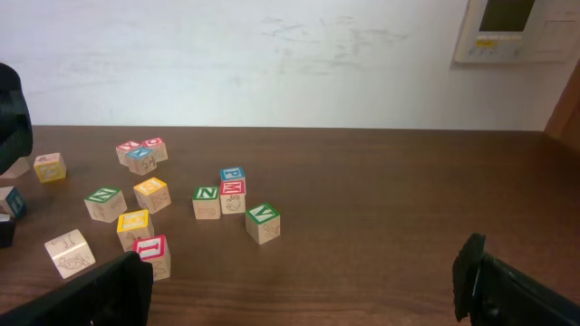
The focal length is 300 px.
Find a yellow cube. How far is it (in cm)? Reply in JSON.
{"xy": [49, 163], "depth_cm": 42.9}
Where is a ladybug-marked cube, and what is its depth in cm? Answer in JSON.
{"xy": [105, 203], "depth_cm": 34.8}
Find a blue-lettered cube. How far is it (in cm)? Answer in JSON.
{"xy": [141, 164], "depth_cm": 45.0}
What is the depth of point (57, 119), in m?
0.617
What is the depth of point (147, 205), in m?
0.371
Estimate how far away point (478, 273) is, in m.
0.081
